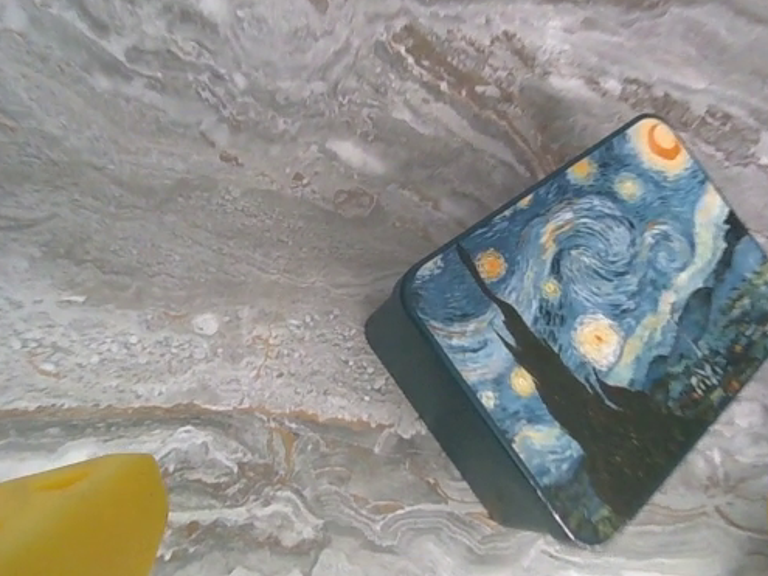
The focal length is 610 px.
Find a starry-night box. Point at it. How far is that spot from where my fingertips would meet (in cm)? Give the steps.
Where the fingertips would meet: at (466, 489), depth: about 9.3 cm
Starry-night box: at (598, 336), depth: about 25.3 cm
Ahead = object depth - fingertip depth = 25.3 - 9.3 = 16.0 cm
Right of the fingertips: about 5.7 cm
Down from the fingertips: about -0.4 cm
Total distance = sqrt(ahead^2 + right^2 + down^2) = sqrt(16.0^2 + 5.7^2 + (-0.4)^2) = 17.0 cm
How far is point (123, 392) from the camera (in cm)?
25.1
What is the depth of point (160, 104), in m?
0.294
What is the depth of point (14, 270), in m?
0.250
